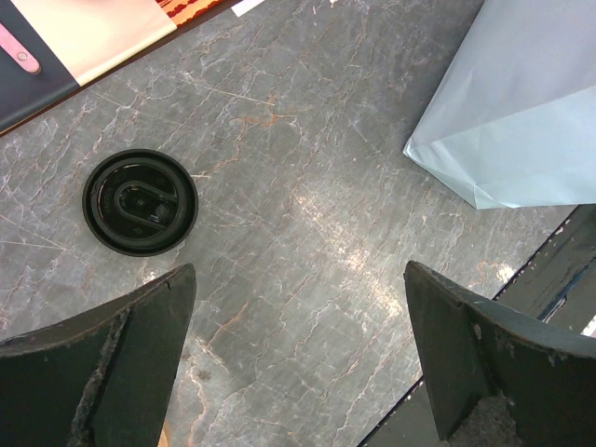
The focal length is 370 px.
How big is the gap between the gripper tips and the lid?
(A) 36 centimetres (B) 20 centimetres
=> B
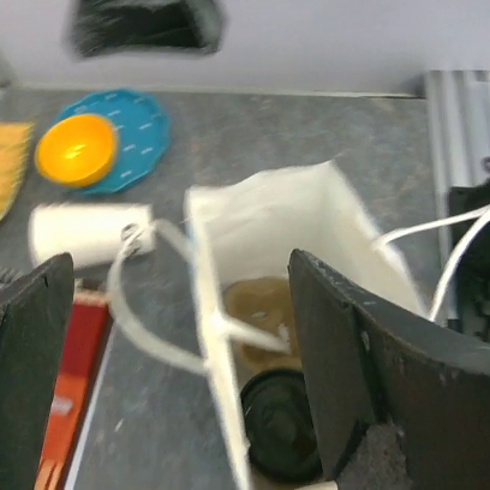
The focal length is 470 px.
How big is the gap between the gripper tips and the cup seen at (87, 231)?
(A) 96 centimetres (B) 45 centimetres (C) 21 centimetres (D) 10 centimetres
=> B
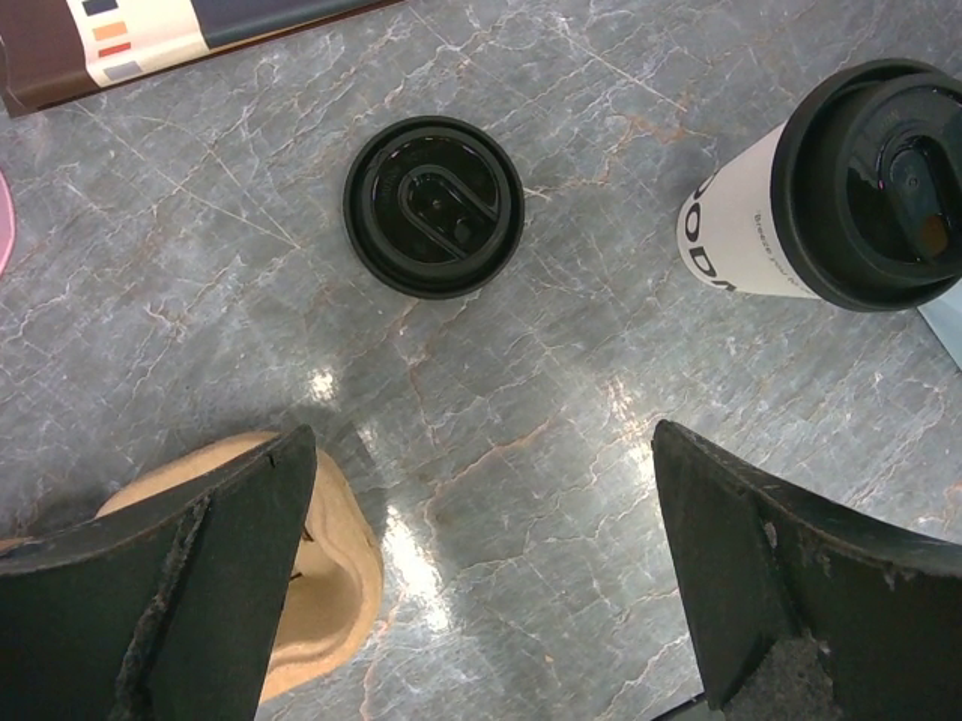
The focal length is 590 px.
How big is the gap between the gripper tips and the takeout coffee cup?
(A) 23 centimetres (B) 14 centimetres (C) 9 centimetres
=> B
